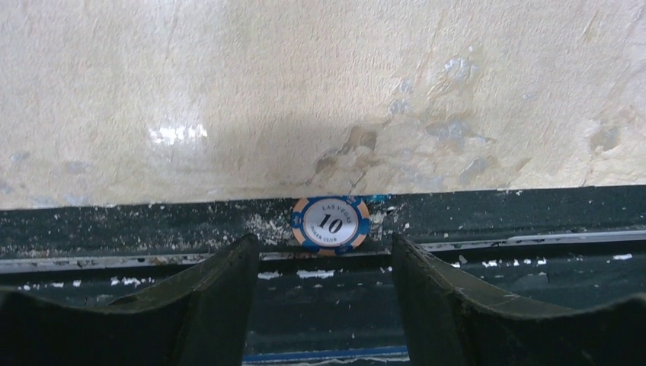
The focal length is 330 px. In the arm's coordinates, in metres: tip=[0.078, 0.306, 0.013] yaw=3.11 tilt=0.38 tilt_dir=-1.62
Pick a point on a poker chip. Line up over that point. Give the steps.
Poker chip: at (330, 219)
Where the gripper would land: (325, 232)
Gap right in the picture ≈ 0.003 m
Gap up in the picture ≈ 0.007 m
Picture right, in the arm's axes = (cos(yaw), sin(yaw)) = (cos(3.11), sin(3.11)) = (-1.000, 0.032)
Picture up, in the arm's axes = (-sin(yaw), cos(yaw)) = (-0.032, -1.000)
Move = gap right · picture right + gap up · picture up = 0.003 · (-1.000, 0.032) + 0.007 · (-0.032, -1.000) = (-0.003, -0.007) m
Target = tip + move = (0.078, 0.306) + (-0.003, -0.007) = (0.075, 0.299) m
Distance to move = √((-0.003)² + (-0.007)²) = 0.008 m
Lined up before the move (within 0.02 m)? 0.008 < 0.02, so yes
